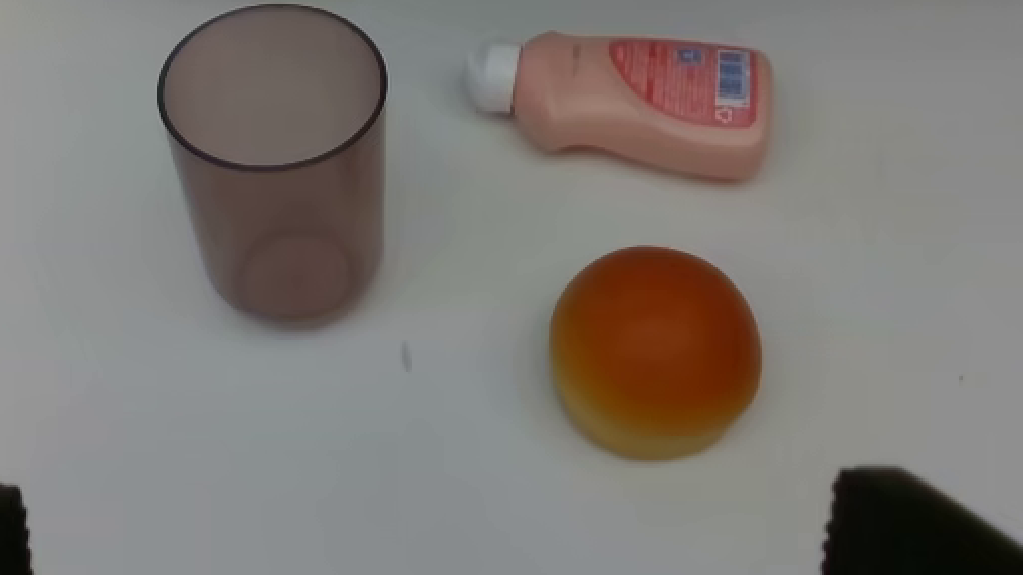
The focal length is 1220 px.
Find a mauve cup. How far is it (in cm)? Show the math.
Position in the image: (270, 95)
Opposite edges: (273, 5), (273, 318)
Span in pixels = 318 - 5 = 313 px
Actual span ≈ 10.6 cm
Depth = focal length × actual span / span in pixels = 1220 × 10.6 / 313 = 41.3 cm
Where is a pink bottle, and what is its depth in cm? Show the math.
Position in the image: (676, 105)
Opposite edges: (468, 79), (769, 118)
Span in pixels = √((769 - 468)² + (118 - 79)²) = 304 px
Actual span ≈ 11.2 cm
Depth = focal length × actual span / span in pixels = 1220 × 11.2 / 304 = 44.9 cm
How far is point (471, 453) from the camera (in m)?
0.400
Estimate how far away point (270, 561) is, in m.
0.378
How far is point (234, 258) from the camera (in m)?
0.388
